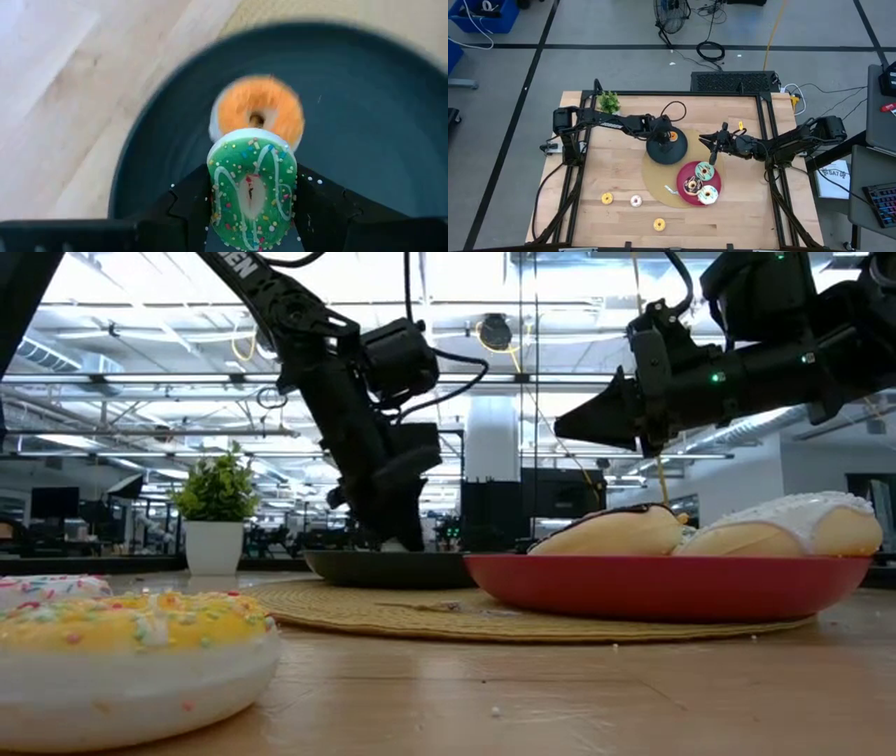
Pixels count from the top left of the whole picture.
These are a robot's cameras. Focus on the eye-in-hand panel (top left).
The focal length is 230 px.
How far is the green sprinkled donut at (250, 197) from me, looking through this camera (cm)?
8.8cm from the camera.
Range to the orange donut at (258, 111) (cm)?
Its depth is about 12.0cm.
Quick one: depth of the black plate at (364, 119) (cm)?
The depth is 13.1cm.
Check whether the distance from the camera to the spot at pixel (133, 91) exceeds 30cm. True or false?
false
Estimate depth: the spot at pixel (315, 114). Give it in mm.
132mm or so.
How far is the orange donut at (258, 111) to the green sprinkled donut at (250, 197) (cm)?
Just about 4.8cm.
